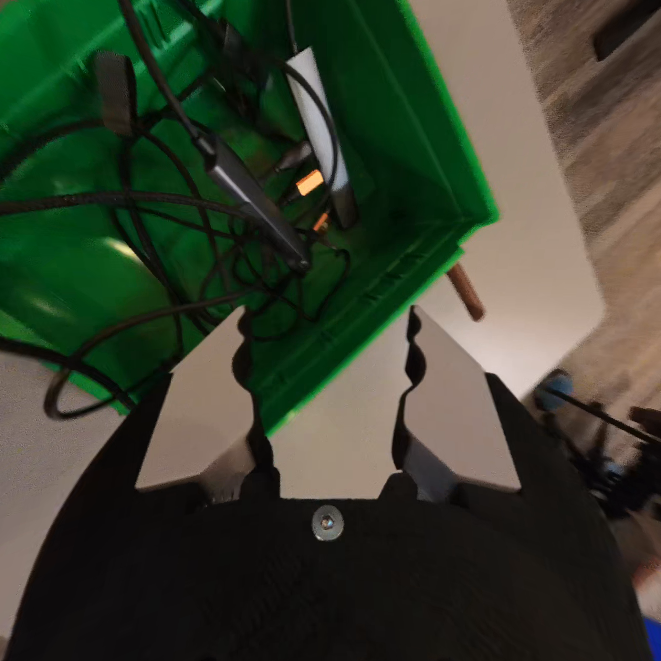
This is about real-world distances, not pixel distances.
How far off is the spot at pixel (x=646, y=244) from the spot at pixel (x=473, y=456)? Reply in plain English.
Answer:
The Euclidean distance from the spot at pixel (x=473, y=456) to the spot at pixel (x=646, y=244) measures 213.6 centimeters.
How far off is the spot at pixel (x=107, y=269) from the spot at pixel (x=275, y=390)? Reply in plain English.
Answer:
The Euclidean distance from the spot at pixel (x=275, y=390) to the spot at pixel (x=107, y=269) measures 16.3 centimeters.
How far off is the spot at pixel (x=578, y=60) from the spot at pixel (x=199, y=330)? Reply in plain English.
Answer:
The Euclidean distance from the spot at pixel (x=199, y=330) to the spot at pixel (x=578, y=60) measures 167.7 centimeters.
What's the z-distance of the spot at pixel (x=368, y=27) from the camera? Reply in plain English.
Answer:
From where the picture was taken, the spot at pixel (x=368, y=27) is about 15.8 centimeters away.
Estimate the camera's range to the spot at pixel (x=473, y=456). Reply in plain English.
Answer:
From the lens, the spot at pixel (x=473, y=456) is about 6.5 centimeters away.
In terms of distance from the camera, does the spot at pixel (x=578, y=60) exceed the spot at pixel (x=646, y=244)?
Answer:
no
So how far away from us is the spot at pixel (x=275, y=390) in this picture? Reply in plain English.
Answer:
The distance from the camera to the spot at pixel (x=275, y=390) comes out to 21.2 centimeters.
